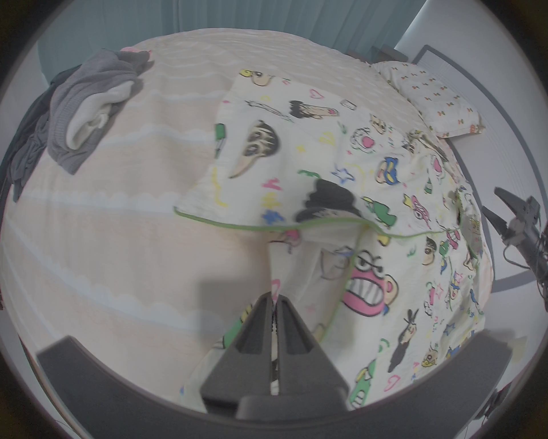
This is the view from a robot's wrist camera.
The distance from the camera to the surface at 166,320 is 0.071m.
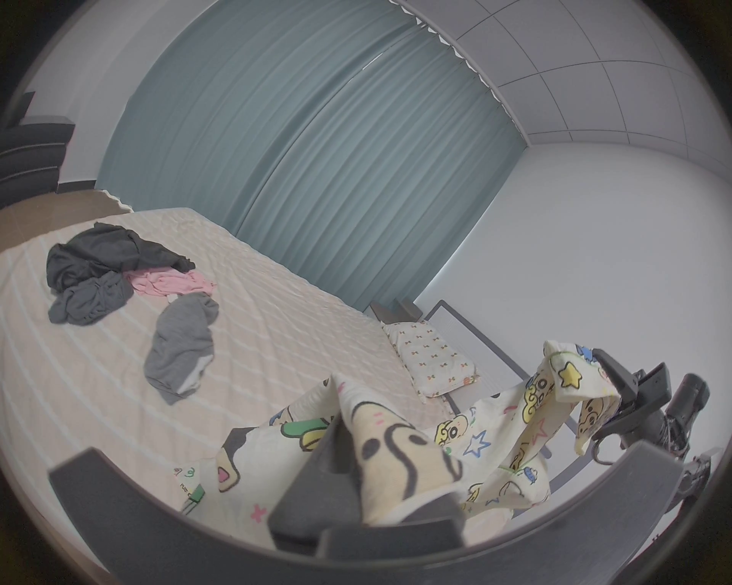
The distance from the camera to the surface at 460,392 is 1.049m.
